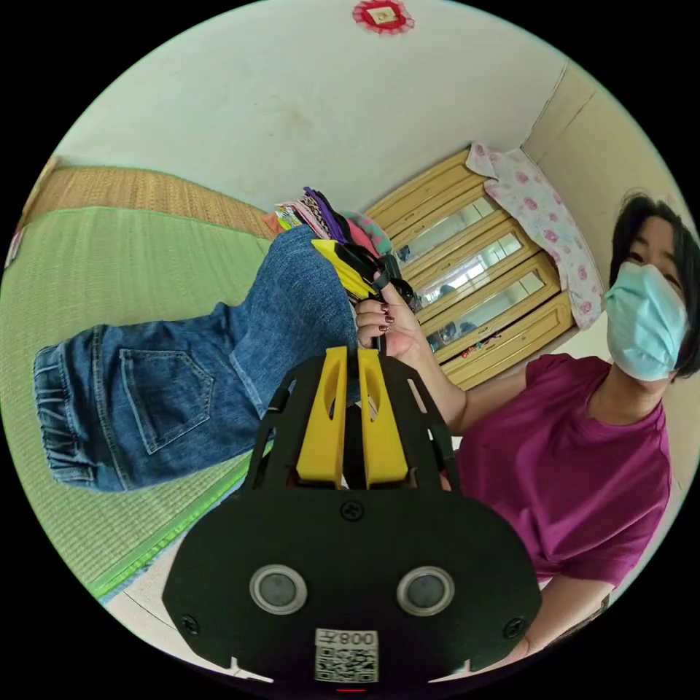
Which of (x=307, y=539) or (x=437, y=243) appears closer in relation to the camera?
(x=307, y=539)

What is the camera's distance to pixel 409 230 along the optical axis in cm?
247.4

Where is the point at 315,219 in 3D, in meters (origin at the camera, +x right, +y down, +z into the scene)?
(-0.298, -1.114, 1.434)

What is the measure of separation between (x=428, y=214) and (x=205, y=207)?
2645mm

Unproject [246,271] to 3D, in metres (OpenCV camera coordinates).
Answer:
(-0.587, -0.475, 1.003)

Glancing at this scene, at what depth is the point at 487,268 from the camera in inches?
96.26

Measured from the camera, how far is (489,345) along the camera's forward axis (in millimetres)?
2665

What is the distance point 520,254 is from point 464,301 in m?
1.175

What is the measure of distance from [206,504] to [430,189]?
3.578 meters

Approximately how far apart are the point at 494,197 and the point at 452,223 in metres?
0.799

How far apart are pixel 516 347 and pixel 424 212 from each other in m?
2.389

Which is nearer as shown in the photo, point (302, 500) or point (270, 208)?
point (302, 500)

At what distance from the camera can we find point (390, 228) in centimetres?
253.9

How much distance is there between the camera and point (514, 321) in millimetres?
2497

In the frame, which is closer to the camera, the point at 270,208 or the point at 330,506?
the point at 330,506

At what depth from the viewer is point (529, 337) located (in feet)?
7.959

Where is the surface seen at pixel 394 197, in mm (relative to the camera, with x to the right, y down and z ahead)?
(602, -2255, 2359)

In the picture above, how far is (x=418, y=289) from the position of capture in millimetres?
2766

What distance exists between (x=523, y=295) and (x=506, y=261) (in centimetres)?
57.7

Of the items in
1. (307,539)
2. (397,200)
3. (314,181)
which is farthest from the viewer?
(397,200)

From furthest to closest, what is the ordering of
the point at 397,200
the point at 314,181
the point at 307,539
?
the point at 397,200
the point at 314,181
the point at 307,539

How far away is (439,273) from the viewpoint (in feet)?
8.786

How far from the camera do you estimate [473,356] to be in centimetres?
278.0
